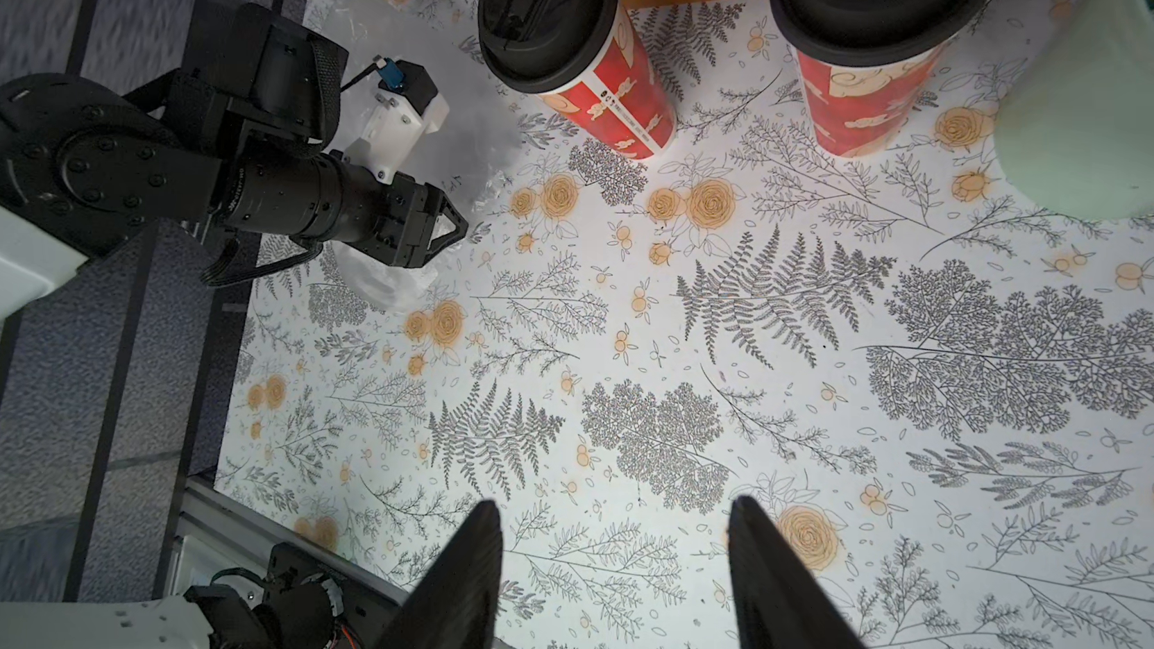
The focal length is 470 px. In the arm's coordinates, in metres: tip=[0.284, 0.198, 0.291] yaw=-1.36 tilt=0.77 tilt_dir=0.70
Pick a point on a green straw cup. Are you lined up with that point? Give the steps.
Green straw cup: pixel (1123, 126)
Where the gripper would land, going straight down: (770, 405)
Offset right in the picture ≈ 0.167 m
Offset up in the picture ≈ 0.125 m
Picture right, in the arm's axes = (cos(yaw), sin(yaw)) = (cos(-1.36), sin(-1.36)) = (0.209, -0.978)
Picture up, in the arm's axes = (-sin(yaw), cos(yaw)) = (0.978, 0.209)
Move = offset right · picture right + offset up · picture up = 0.167 · (0.209, -0.978) + 0.125 · (0.978, 0.209) = (0.157, -0.137) m
Target = tip + move = (0.284, 0.198) + (0.157, -0.137) = (0.441, 0.061) m
Distance to move = √(0.157² + (-0.137)²) = 0.208 m
Lined up (within 0.02 m)? 0.208 ≥ 0.02, so no
